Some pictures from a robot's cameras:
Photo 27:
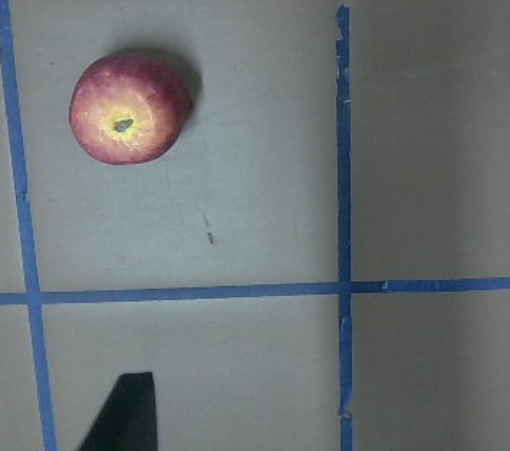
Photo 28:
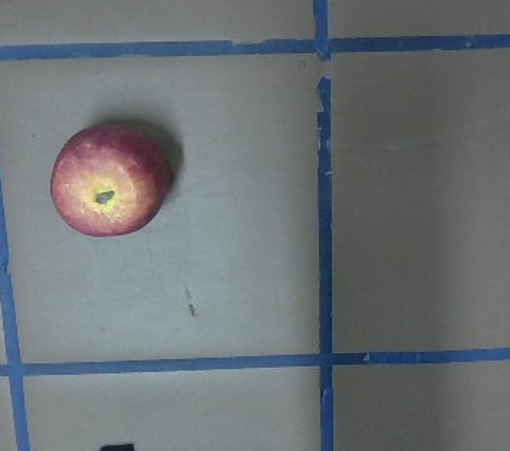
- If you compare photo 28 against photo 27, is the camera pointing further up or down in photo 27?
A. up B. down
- B. down
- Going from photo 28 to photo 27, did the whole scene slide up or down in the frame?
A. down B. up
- B. up
